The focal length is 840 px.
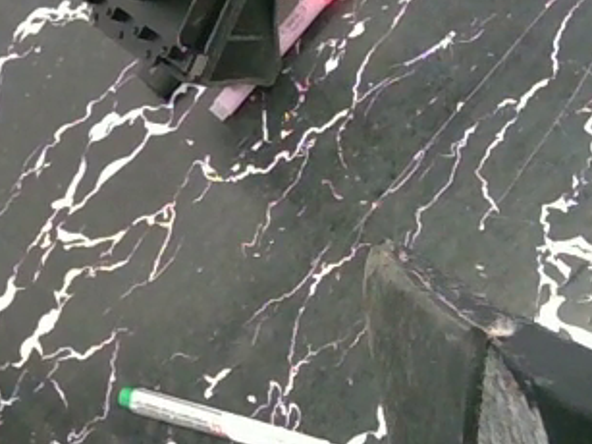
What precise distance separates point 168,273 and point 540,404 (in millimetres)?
334

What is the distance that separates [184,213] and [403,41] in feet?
0.446

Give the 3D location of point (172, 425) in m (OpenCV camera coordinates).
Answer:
(-0.056, 0.091, 0.377)

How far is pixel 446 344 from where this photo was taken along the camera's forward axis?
108 mm

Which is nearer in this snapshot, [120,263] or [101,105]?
[120,263]

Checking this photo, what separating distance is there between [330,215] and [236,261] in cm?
4.9

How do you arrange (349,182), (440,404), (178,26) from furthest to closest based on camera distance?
(349,182) → (178,26) → (440,404)

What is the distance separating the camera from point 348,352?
0.363m

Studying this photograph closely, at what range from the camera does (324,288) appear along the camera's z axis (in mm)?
377

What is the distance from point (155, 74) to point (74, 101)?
57mm

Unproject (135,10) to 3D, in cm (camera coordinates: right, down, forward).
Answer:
(-6.7, -8.9, 34.0)

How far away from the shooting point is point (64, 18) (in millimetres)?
496

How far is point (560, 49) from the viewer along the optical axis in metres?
0.380

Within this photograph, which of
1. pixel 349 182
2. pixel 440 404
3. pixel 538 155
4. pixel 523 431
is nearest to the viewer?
pixel 523 431

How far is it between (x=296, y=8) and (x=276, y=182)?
0.313 ft

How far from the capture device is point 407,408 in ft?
0.413

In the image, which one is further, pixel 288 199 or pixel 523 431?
pixel 288 199

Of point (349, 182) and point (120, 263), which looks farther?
point (120, 263)

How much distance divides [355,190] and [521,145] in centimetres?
7.4

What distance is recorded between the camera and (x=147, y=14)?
337 mm

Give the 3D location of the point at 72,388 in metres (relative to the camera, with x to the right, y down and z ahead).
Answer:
(-0.109, 0.080, 0.401)

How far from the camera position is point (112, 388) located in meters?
0.393

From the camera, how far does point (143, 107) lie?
448mm
